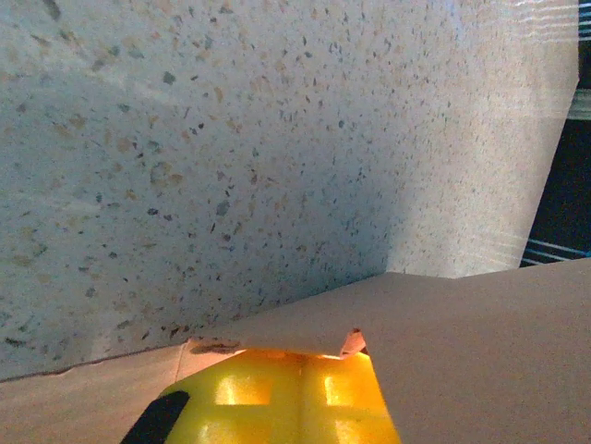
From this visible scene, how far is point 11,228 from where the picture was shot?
7.1 cm

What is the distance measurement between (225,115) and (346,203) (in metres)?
0.075

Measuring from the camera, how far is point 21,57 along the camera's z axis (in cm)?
6.6

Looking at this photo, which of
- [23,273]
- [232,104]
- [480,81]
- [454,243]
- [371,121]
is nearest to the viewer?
[23,273]

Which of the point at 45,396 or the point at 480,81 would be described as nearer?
the point at 45,396

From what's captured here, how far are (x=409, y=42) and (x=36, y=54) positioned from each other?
15.1 cm

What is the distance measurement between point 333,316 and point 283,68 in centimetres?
7.9

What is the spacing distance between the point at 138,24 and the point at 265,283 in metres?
0.088

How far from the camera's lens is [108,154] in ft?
0.268

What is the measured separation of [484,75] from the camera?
0.252 metres

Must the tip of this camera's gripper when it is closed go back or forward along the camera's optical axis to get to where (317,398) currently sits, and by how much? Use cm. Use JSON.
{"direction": "back", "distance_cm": 3.1}

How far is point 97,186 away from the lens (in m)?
0.081

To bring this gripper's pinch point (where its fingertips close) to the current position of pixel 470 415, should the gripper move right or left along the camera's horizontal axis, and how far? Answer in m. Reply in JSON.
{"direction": "right", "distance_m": 0.026}

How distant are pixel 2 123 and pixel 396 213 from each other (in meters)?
0.174

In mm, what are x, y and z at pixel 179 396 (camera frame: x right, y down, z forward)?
(-20, 30, 62)

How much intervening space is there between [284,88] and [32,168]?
0.244 feet

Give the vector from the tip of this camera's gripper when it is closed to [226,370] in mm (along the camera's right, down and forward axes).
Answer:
(-15, -5, -22)

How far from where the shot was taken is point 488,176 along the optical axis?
1.066ft

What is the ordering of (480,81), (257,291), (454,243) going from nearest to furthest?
(257,291), (480,81), (454,243)

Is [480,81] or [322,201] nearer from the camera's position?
[322,201]

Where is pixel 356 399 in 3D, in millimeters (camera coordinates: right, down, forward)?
(12, 35, 70)

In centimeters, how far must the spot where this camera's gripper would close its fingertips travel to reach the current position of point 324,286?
7.1

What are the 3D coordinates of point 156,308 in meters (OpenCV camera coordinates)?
(-0.039, 0.024, 0.101)

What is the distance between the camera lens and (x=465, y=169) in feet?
0.891

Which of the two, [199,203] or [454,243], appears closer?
[199,203]

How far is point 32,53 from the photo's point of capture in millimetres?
67

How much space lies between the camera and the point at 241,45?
0.330ft
